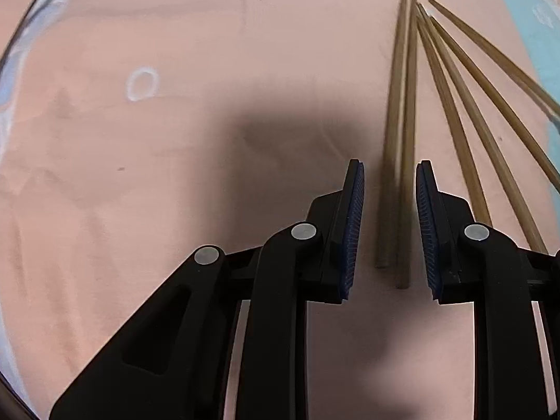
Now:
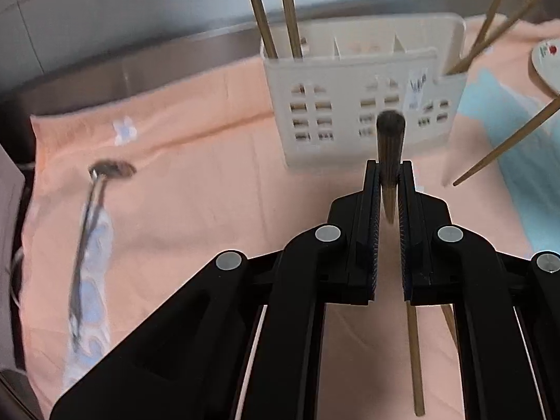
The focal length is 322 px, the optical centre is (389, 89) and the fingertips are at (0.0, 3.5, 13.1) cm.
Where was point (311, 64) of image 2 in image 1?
out of view
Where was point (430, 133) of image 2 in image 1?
out of view
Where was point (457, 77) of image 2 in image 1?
out of view
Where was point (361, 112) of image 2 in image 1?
out of view
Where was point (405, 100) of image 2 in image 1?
out of view
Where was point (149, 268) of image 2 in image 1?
[89, 35]
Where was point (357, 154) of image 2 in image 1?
out of view
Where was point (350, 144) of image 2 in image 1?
out of view
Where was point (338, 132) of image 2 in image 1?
out of view
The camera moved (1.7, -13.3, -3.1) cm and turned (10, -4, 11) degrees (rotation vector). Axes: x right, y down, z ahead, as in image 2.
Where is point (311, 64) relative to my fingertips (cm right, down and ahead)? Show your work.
In image 1: out of view, so can't triangulate
Depth ≈ 24.5 cm
Right of the camera ≈ -6.1 cm
Down from the camera ≈ -1.9 cm
Offset = (right, down, depth) − fingertips = (-6.1, -1.9, 24.5) − (0.0, 3.5, 13.1) = (-6.1, -5.4, 11.4) cm
Is that point where the fingertips would close? no
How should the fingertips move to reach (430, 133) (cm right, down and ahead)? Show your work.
In image 1: out of view, so can't triangulate
Depth ≈ 34.6 cm
Right of the camera = (x − centre x) × depth / focal length = (430 − 389) × 34.6 / 322 = 4.4 cm
Down from the camera = (y − centre y) × depth / focal length = (133 − 89) × 34.6 / 322 = 4.7 cm
Offset = (right, down, depth) − fingertips = (4.4, 4.7, 34.6) − (0.0, 3.5, 13.1) = (4.4, 1.2, 21.5) cm
Is that point where the fingertips would close? no
